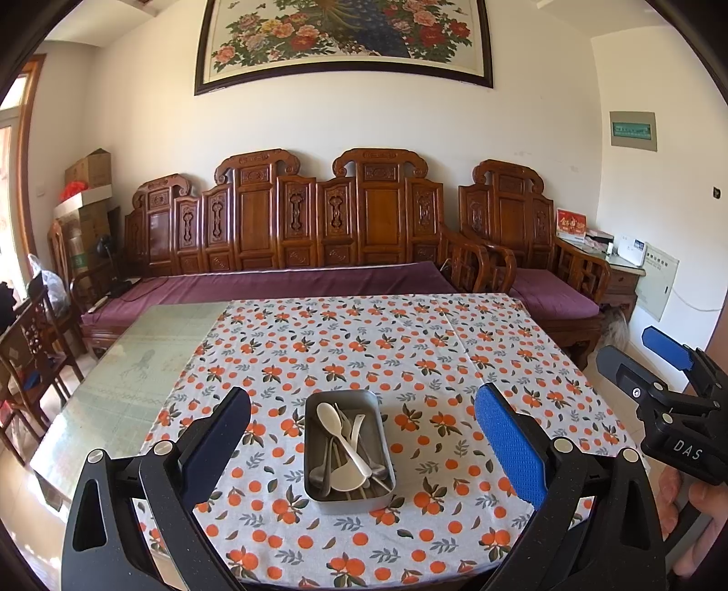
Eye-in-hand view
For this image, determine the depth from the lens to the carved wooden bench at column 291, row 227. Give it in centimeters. 146.4 cm.
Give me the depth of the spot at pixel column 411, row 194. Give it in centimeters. 143.9 cm.
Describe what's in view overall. A living room with a carved wooden bench and armchair with purple seat cushions against a pale wall, under a large framed floral painting. In front is a table partly covered by a fruit-print cloth, with a grey metal tray of spoons and other utensils on it. Black gripper parts with blue pads show along the bottom and right, and a hand is at the right edge.
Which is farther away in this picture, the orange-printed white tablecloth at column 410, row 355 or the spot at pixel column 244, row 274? The spot at pixel column 244, row 274.
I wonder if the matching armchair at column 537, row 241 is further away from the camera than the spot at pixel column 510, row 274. Yes.
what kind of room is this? A living room
